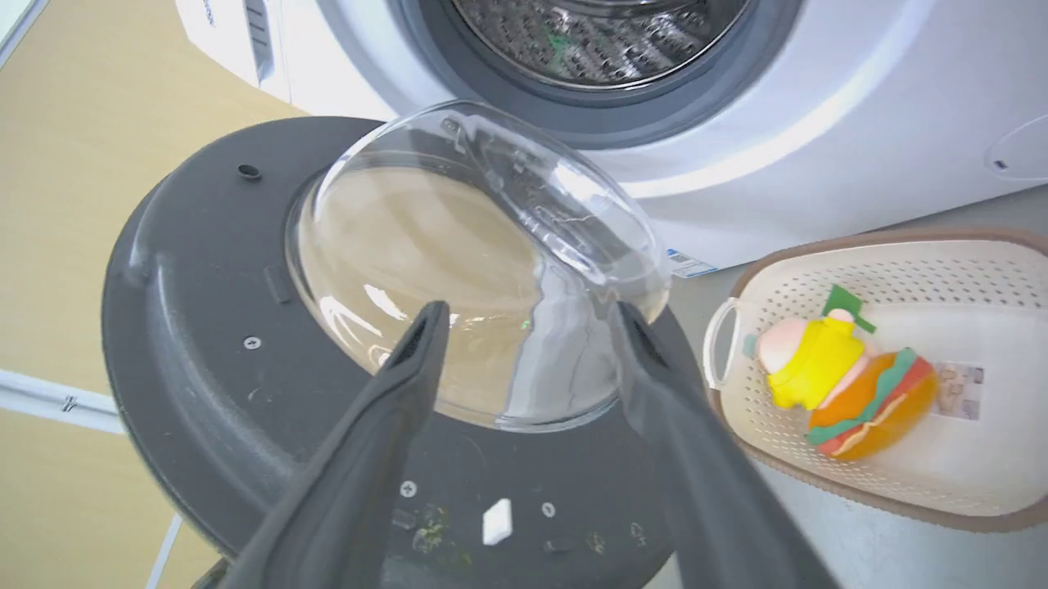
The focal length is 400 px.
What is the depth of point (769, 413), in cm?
48.8
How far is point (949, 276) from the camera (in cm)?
37.4
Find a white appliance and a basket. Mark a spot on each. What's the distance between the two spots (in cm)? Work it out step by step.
White appliance: pixel (849, 121), depth ≈ 35.6 cm
Basket: pixel (947, 285), depth ≈ 38.5 cm
Offset in the image plane ≈ 19.8 cm
Depth offset = 38.5 − 35.6 = 2.9 cm
Straight-line distance = √(offset in the image plane² + depth offset²) = √(19.8² + 2.9²) = 20.0 cm
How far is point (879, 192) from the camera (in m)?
0.435
